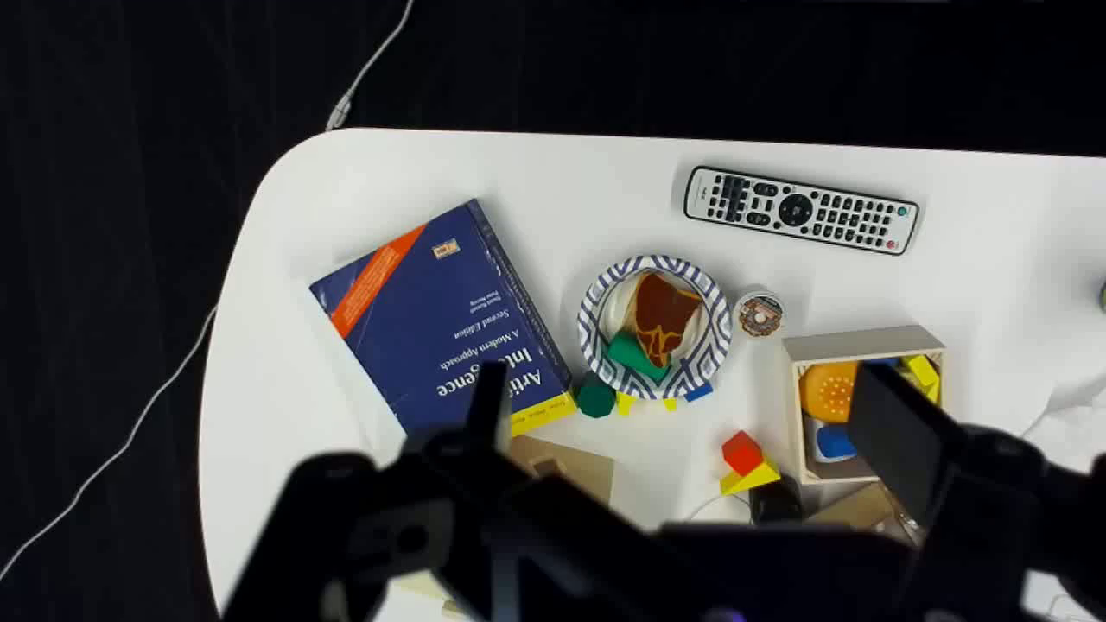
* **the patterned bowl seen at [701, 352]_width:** 14.9 centimeters
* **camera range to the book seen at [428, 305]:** 63.9 centimeters
